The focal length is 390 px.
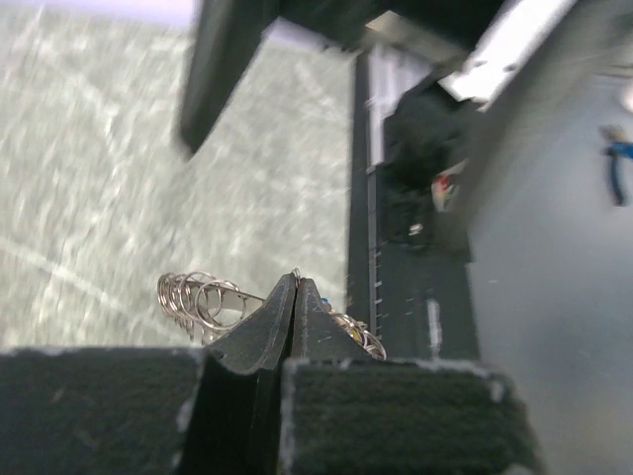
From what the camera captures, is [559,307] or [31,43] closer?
[559,307]

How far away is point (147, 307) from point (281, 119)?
1.006ft

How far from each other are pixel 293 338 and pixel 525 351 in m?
0.429

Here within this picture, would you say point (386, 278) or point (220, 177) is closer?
point (386, 278)

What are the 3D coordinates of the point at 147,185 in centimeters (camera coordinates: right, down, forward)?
(-20.4, -6.6, 47.0)

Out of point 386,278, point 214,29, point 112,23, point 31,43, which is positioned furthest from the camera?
point 112,23

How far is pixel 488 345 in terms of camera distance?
42.9 centimetres

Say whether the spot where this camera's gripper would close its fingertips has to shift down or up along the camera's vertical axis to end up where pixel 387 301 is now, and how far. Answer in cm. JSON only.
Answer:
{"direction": "down", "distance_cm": 5.2}

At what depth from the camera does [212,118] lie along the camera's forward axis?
0.131 metres

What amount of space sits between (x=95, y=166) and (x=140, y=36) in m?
0.249

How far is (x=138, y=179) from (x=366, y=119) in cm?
32.4

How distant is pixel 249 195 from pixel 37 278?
245 mm

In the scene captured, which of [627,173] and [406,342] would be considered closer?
[406,342]

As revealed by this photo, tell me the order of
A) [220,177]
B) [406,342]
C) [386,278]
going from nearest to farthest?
[406,342] → [386,278] → [220,177]

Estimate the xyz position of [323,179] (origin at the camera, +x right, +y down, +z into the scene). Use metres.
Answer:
(0.011, -0.079, 0.507)

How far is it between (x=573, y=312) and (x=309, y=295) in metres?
0.468

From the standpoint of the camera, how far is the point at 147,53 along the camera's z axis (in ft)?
1.871

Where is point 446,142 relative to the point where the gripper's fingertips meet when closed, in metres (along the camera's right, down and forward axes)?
(0.138, -0.116, 0.239)

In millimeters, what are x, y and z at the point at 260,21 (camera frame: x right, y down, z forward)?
(-20, -79, 139)

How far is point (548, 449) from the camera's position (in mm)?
388

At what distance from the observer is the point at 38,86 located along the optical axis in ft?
1.696

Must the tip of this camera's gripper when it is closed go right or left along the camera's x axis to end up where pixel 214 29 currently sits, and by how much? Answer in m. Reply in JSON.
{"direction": "left", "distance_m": 0.023}

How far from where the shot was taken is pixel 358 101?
0.583 meters

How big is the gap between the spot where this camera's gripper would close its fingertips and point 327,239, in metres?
0.319

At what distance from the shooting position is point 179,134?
12.0 cm

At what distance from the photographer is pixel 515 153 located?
0.361ft

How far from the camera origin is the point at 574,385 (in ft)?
1.382
